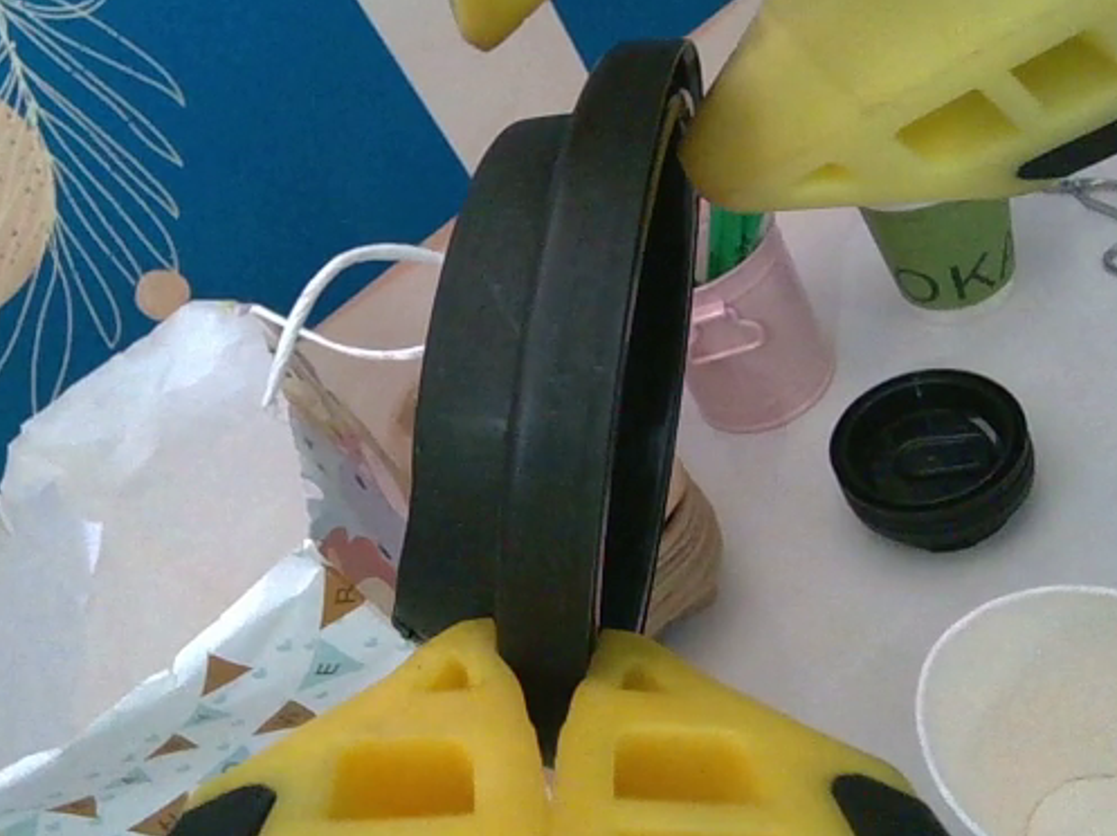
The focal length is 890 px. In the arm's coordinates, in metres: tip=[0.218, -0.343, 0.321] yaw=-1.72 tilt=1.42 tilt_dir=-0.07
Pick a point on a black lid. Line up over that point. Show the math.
Black lid: pixel (562, 383)
Going straight down, the gripper lands at: (555, 687)
Offset right in the image ≈ 0.018 m
Offset up in the image ≈ 0.002 m
Image right, in the arm's axes = (cos(yaw), sin(yaw)) = (cos(-1.72), sin(-1.72)) = (-0.149, -0.989)
Image up, in the arm's axes = (-sin(yaw), cos(yaw)) = (0.989, -0.149)
Move = offset right · image right + offset up · image up = 0.018 · (-0.149, -0.989) + 0.002 · (0.989, -0.149) = (-0.001, -0.018) m
Target = tip + move = (0.218, -0.343) + (-0.001, -0.018) = (0.217, -0.361) m
Length of the move = √((-0.001)² + (-0.018)²) = 0.018 m
Lined up before moving (within 0.02 m)? 0.018 < 0.02, so yes
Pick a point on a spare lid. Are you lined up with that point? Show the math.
Spare lid: pixel (933, 461)
Going straight down, the gripper lands at: (555, 687)
Offset right in the image ≈ 0.072 m
Offset up in the image ≈ 0.267 m
Image right, in the arm's axes = (cos(yaw), sin(yaw)) = (cos(-1.72), sin(-1.72)) = (-0.149, -0.989)
Image up, in the arm's axes = (-sin(yaw), cos(yaw)) = (0.989, -0.149)
Move = offset right · image right + offset up · image up = 0.072 · (-0.149, -0.989) + 0.267 · (0.989, -0.149) = (0.253, -0.111) m
Target = tip + move = (0.218, -0.343) + (0.253, -0.111) = (0.471, -0.454) m
Length of the move = √(0.253² + (-0.111)²) = 0.276 m
Lined up (within 0.02 m)? 0.276 ≥ 0.02, so no
